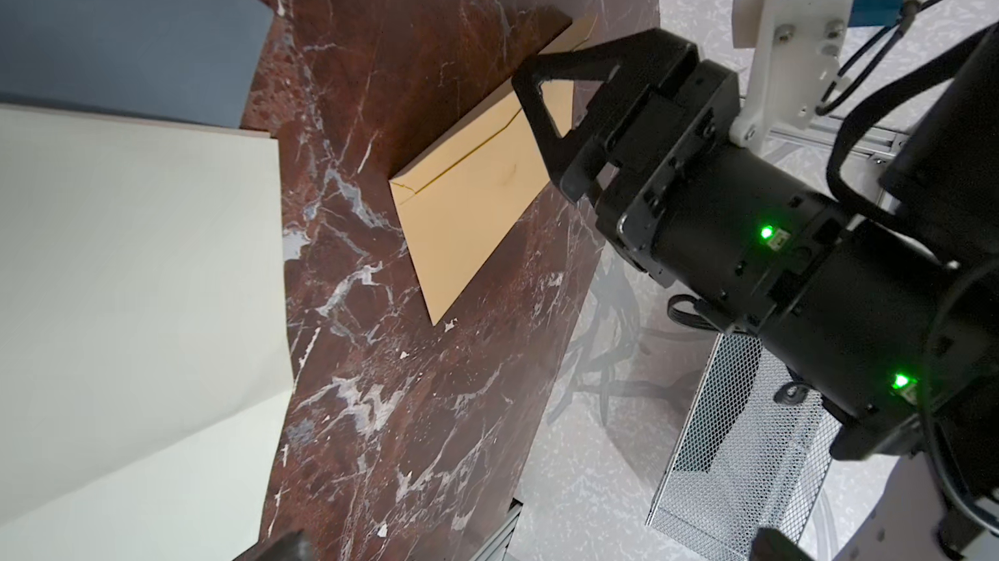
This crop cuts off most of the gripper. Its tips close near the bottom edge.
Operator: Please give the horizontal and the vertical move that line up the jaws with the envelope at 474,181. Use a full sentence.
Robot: The alignment correction needed for the envelope at 474,181 in the gripper's own frame is 3.6 cm to the left and 2.6 cm up.
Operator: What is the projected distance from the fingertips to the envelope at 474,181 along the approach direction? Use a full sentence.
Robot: The forward offset of the envelope at 474,181 from the gripper's fingertips along the approach axis is 22.8 cm.
